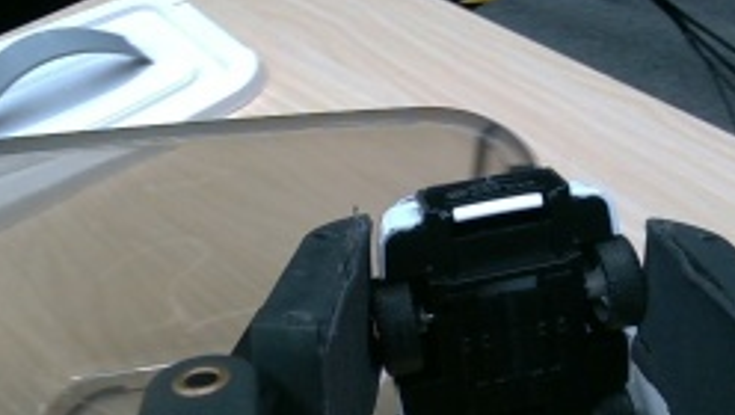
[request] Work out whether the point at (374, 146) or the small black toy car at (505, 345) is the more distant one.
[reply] The point at (374, 146), I'd say.
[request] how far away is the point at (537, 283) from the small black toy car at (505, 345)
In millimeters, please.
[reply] I'd say 10 mm.
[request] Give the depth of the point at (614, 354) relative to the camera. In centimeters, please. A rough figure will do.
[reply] It's 9 cm away.
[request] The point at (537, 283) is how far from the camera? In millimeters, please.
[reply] 91 mm.
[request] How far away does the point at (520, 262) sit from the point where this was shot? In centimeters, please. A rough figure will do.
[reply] 9 cm from the camera.
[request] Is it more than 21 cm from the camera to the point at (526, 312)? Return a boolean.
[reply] false
